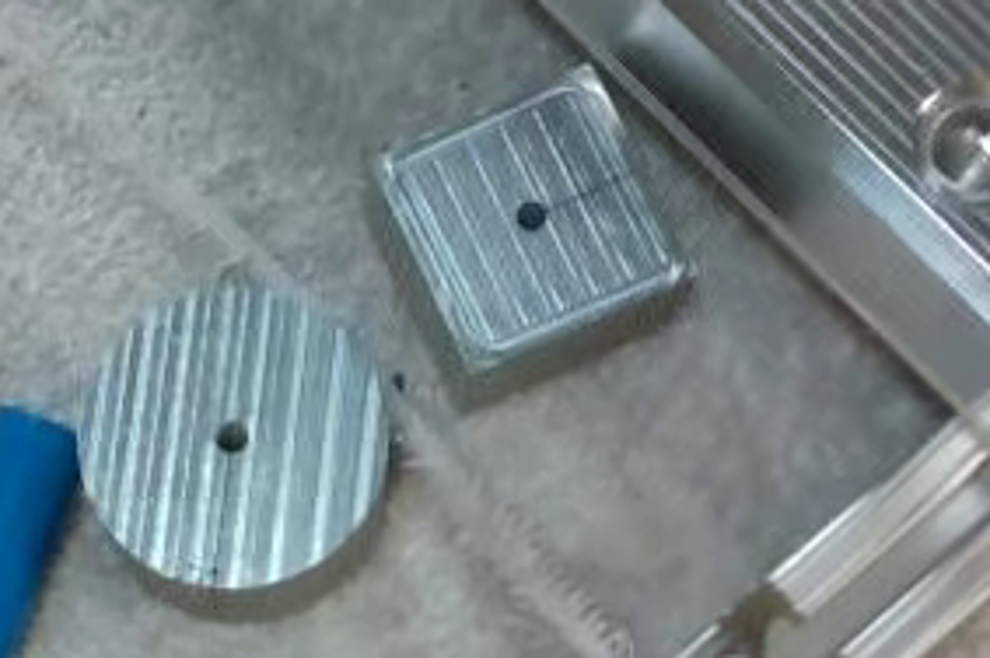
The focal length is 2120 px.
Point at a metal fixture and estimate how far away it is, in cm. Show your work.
Position in the image: (529, 243)
Edge pixels: (478, 125), (582, 355)
Size in the image = √((582 - 478)² + (355 - 125)²) = 252 px
Physical size ≈ 4.0 cm
Depth = focal length × physical size / size in the image = 2120 × 4.0 / 252 = 33.7 cm
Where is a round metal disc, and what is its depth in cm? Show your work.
Position in the image: (236, 442)
Edge pixels: (116, 346), (354, 537)
Size in the image = √((354 - 116)² + (537 - 346)²) = 305 px
Physical size ≈ 4.8 cm
Depth = focal length × physical size / size in the image = 2120 × 4.8 / 305 = 33.4 cm
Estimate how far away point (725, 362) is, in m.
0.359
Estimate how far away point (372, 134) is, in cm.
37.1
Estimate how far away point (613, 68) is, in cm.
34.7
